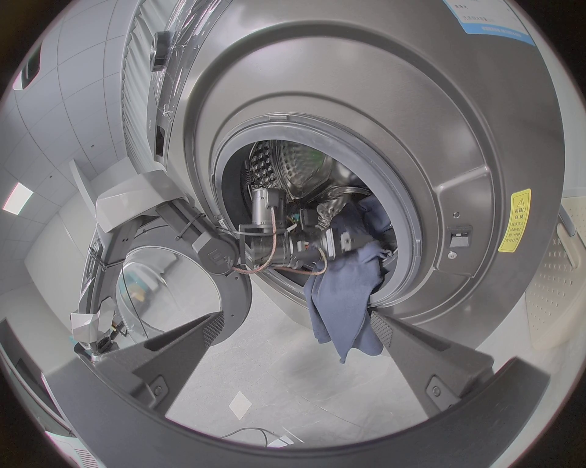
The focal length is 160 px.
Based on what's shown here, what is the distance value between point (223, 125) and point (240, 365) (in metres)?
0.843

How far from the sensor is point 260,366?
0.525 meters

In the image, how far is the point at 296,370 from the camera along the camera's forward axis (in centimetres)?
45.6

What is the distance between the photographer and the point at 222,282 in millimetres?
354

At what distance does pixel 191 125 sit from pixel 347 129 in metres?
0.211

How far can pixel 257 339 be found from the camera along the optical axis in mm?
655

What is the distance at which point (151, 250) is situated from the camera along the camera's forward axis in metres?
0.284

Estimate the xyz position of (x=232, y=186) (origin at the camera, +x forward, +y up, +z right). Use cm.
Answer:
(25.7, 8.1, -10.5)

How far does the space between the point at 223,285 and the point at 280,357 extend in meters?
0.419

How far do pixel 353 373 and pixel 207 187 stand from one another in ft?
2.066

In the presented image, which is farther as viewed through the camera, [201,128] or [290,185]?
[290,185]

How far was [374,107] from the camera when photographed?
7.8cm

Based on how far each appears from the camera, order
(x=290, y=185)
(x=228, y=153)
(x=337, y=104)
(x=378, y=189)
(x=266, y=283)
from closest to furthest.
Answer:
1. (x=337, y=104)
2. (x=378, y=189)
3. (x=228, y=153)
4. (x=266, y=283)
5. (x=290, y=185)

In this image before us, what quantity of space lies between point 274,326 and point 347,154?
76.6 centimetres

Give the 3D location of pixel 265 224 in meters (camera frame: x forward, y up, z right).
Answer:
(0.219, 0.013, -0.039)

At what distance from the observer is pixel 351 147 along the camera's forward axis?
0.102 meters

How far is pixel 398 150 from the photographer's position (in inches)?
3.46

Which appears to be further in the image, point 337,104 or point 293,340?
point 293,340

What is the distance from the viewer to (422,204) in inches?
3.90

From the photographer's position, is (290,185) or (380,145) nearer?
(380,145)

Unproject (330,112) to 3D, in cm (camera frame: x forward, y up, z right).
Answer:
(9.5, 8.8, 2.6)

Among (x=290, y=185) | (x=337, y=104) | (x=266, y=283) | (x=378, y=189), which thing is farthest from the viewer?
(x=290, y=185)

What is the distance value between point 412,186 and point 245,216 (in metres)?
0.290
